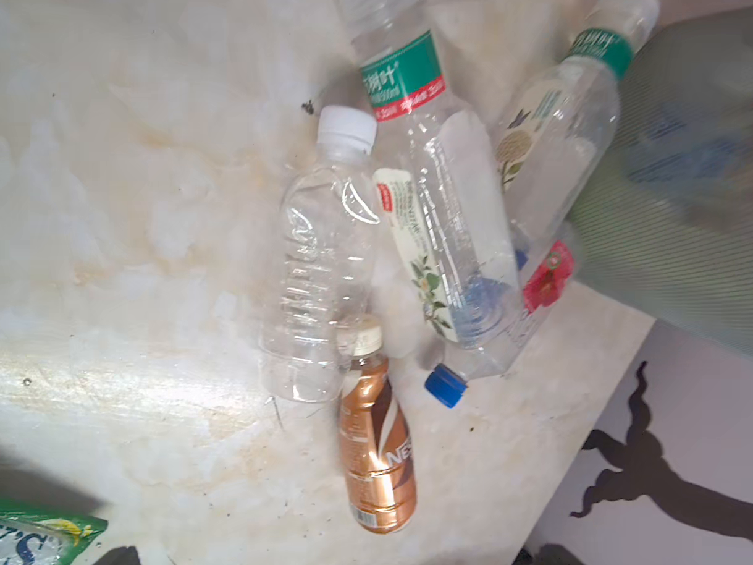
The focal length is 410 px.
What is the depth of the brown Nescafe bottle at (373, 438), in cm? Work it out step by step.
True span ≈ 15.4 cm
Edges: (356, 336), (390, 532)
Span in pixels = √((390 − 356)² + (532 − 336)²) = 199 px
Depth = focal length × true span ÷ span in pixels = 410 × 15.4 ÷ 199 = 31.7 cm
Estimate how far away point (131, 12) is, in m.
0.182
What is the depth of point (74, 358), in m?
0.227
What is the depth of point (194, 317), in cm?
25.1
